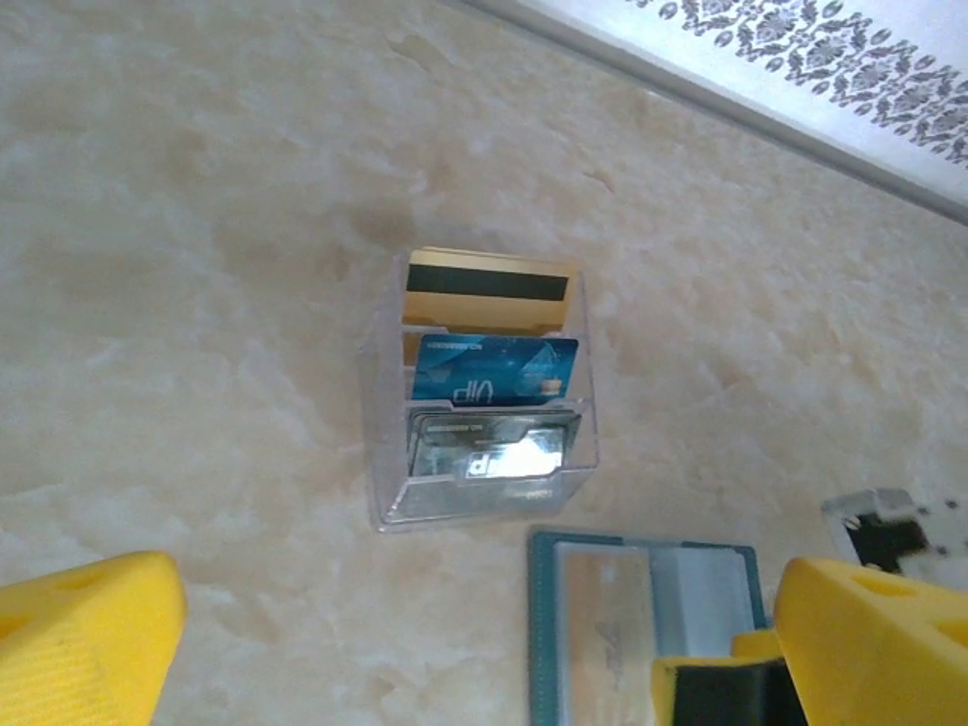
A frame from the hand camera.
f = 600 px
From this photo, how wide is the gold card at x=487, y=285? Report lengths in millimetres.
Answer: It measures about 38 millimetres.
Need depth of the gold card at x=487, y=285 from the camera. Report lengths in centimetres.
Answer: I'd estimate 28.5 centimetres.
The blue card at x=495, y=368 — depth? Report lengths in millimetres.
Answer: Maybe 287 millimetres.
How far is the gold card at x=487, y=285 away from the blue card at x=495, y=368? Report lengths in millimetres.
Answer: Straight line: 40 millimetres.
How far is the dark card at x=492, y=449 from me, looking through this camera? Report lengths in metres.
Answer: 0.285 metres from the camera.
